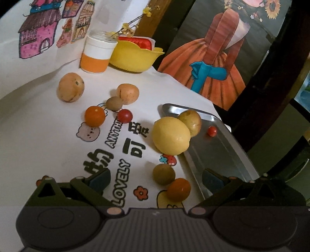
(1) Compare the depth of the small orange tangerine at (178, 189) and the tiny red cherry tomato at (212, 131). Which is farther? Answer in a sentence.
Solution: The tiny red cherry tomato lies farther out.
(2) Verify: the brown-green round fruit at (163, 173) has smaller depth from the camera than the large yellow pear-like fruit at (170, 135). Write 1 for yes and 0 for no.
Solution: 1
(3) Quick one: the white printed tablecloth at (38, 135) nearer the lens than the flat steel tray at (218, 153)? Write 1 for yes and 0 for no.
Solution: 1
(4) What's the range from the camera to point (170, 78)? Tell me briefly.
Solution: Somewhere near 56.2 cm.
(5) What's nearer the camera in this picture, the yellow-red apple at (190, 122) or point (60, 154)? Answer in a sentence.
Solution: Point (60, 154) is closer.
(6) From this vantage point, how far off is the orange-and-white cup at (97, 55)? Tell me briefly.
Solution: About 29.5 cm.
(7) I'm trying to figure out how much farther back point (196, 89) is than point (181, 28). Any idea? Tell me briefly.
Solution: About 25.2 cm.
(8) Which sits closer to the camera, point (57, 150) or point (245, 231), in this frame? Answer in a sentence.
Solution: Point (245, 231) sits closer.
